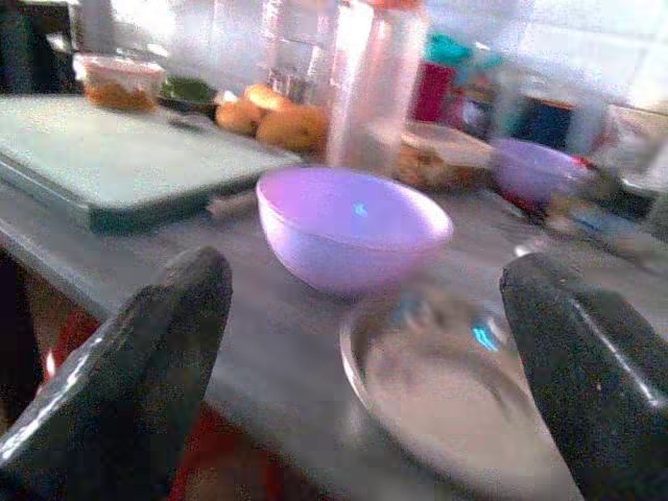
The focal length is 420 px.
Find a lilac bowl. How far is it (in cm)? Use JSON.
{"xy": [351, 224], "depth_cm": 34.7}
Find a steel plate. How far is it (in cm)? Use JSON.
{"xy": [449, 386], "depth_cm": 23.2}
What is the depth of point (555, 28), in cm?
63.1
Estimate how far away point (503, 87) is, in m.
0.67
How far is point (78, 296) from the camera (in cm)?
26.2
